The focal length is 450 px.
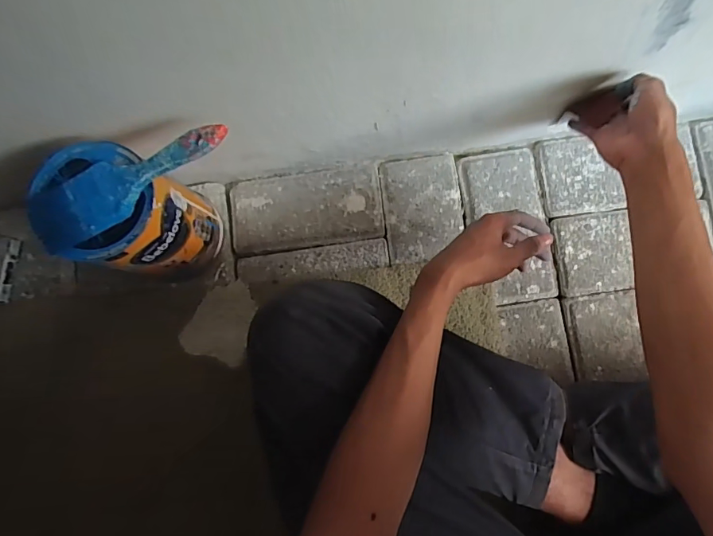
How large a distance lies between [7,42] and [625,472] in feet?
2.46

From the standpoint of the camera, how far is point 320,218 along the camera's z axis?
0.63 m

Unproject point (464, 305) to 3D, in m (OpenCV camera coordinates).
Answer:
(0.143, 0.049, 0.573)

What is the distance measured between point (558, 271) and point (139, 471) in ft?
2.73

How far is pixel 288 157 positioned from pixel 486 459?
45.3cm

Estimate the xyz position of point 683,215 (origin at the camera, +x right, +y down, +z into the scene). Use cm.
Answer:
(28.1, -4.5, 35.5)

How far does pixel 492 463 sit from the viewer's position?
422mm

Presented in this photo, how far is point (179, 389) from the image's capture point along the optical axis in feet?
2.94

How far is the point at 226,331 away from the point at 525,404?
1.279ft

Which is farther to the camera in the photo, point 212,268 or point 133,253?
point 212,268

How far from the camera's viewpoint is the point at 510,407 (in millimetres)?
450

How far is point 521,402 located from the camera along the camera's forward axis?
1.479ft

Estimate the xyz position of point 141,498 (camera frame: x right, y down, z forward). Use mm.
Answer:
(-407, 443, 908)

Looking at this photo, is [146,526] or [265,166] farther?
[146,526]

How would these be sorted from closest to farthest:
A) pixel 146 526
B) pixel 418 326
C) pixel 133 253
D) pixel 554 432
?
pixel 418 326 → pixel 554 432 → pixel 133 253 → pixel 146 526

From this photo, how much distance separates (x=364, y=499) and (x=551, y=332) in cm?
34.9

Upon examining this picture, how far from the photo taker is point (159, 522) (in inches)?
36.08

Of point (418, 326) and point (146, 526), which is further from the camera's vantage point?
point (146, 526)

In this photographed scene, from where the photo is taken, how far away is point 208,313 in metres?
0.61

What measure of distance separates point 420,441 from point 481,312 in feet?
0.80

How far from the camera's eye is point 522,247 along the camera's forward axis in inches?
17.61

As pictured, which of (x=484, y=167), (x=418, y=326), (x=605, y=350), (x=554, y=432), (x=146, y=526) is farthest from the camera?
(x=146, y=526)

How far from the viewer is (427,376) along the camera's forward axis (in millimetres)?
388
